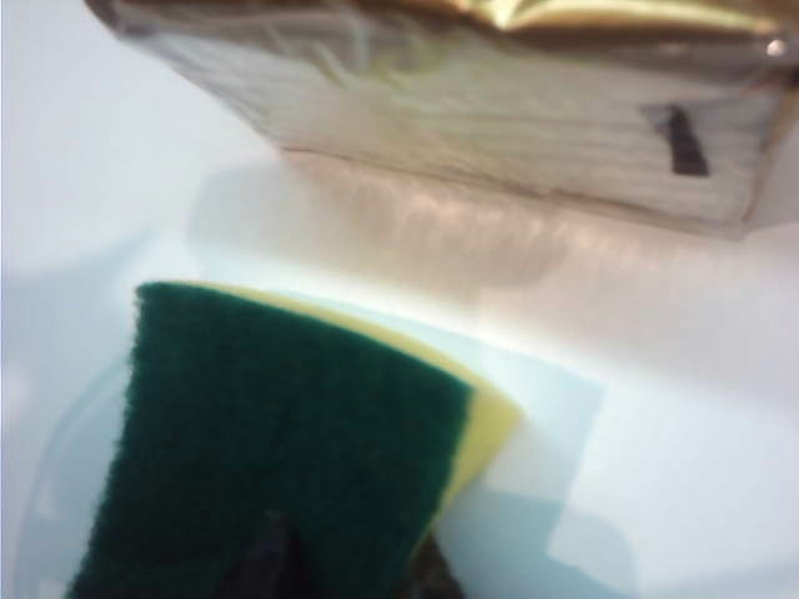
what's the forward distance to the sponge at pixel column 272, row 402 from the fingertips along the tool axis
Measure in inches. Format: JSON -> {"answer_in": 0.7}
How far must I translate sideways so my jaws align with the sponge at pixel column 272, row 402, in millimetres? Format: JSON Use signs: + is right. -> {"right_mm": -17}
